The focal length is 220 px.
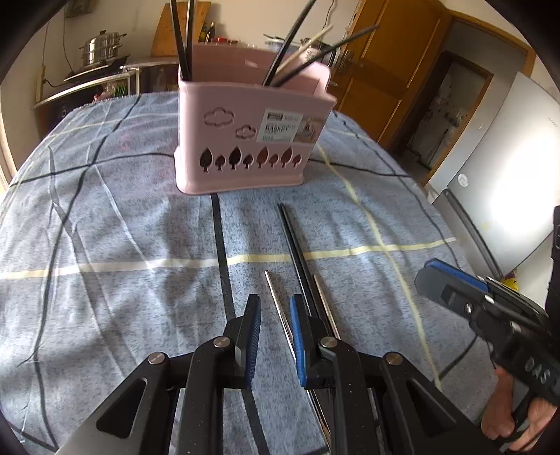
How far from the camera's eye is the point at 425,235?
26.3 centimetres

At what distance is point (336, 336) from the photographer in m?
0.147

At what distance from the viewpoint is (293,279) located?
0.169 meters

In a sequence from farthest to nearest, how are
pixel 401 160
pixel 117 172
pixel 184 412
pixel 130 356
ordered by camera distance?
pixel 401 160, pixel 117 172, pixel 130 356, pixel 184 412

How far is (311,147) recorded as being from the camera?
0.213 m

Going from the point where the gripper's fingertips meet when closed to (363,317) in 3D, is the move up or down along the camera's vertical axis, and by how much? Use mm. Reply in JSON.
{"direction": "down", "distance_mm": 26}

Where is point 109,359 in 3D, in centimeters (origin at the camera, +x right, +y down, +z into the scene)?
(-10.9, 7.4, 9.2)

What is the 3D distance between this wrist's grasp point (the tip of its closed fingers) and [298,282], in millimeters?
42

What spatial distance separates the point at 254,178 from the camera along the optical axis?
217mm

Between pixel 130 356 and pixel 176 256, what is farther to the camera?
pixel 176 256

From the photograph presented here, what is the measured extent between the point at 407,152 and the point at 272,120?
3528 millimetres

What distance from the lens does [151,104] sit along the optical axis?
30.5cm

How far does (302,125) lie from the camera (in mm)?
183

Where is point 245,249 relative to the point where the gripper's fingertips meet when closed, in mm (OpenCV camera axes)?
(-26, -31, 42)

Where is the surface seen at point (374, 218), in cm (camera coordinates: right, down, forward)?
(11.8, -3.3, 24.2)

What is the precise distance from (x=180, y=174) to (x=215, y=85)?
10.0cm

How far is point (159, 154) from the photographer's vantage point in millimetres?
216

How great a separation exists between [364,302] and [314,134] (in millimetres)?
169

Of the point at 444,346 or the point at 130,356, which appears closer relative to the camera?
the point at 130,356

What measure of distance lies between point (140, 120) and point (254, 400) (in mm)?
403

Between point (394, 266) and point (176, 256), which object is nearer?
point (176, 256)

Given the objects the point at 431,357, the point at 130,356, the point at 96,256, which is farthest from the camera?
the point at 431,357

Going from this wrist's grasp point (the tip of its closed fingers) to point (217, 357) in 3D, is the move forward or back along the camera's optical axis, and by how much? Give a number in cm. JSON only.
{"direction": "back", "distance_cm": 6.1}

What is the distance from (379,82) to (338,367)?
170.7cm

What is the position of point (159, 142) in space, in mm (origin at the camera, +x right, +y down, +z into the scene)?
(-155, -134, 229)

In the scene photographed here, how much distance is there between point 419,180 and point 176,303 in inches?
127.25

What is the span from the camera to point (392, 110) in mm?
1285
